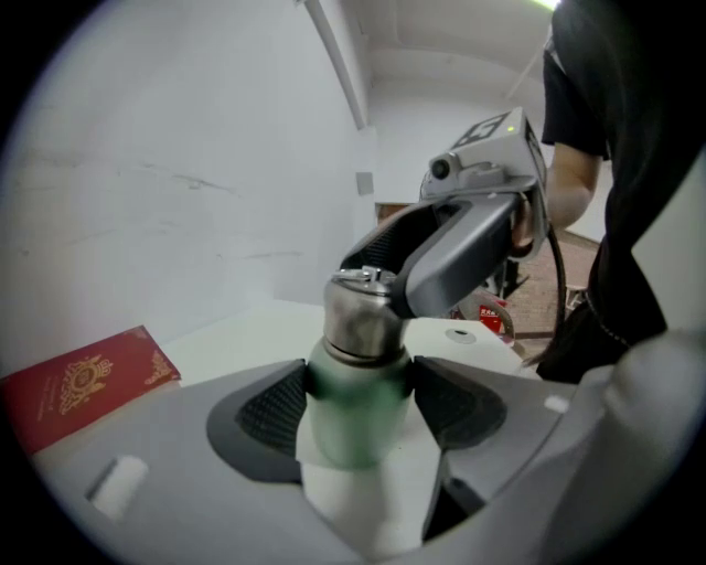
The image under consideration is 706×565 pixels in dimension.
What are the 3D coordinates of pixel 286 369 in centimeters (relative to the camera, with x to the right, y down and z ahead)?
(-4.1, 5.4, 9.1)

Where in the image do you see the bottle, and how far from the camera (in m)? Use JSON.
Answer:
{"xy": [353, 397], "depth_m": 0.087}

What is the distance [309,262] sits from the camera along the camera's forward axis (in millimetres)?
710

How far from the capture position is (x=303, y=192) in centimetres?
60.2

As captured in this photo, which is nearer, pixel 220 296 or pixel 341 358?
pixel 341 358

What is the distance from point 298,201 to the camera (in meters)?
0.575

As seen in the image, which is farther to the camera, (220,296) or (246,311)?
(246,311)

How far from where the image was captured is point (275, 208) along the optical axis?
45.8 centimetres

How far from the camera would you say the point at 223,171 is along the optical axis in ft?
0.871

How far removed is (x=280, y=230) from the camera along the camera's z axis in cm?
50.2

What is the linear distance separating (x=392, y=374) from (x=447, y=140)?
6.740 ft

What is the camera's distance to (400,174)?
4.555 ft

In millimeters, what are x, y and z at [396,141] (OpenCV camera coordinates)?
(425, -1389, 1341)

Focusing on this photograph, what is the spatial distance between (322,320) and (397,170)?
1609 mm

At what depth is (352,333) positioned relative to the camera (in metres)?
0.089

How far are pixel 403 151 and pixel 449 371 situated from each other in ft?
6.140

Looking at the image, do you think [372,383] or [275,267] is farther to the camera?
[275,267]

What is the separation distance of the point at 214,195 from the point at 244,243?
0.133m
